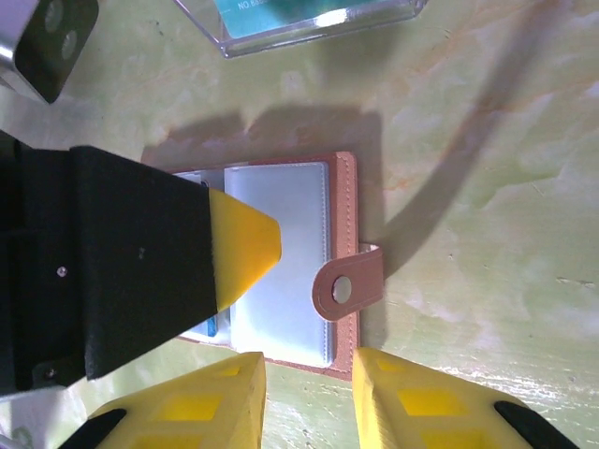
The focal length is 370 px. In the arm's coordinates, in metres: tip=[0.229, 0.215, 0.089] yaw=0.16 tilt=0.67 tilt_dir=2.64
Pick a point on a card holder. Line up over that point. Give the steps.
Card holder: pixel (345, 207)
Going straight down, the gripper lands at: (402, 300)
Gap right in the picture ≈ -0.022 m
Gap up in the picture ≈ 0.041 m
Picture right, in the arm's axes = (cos(yaw), sin(yaw)) = (cos(0.16), sin(0.16)) = (0.987, 0.159)
Picture up, in the arm's axes = (-sin(yaw), cos(yaw)) = (-0.159, 0.987)
Move = gap right × picture right + gap up × picture up = -0.022 × (0.987, 0.159) + 0.041 × (-0.159, 0.987) = (-0.028, 0.037) m
Target = tip + move = (0.229, 0.215) + (-0.028, 0.037) = (0.201, 0.252) m
Length of the move = √((-0.028)² + 0.037²) = 0.046 m
Lined up already (within 0.02 m)? 0.046 ≥ 0.02, so no
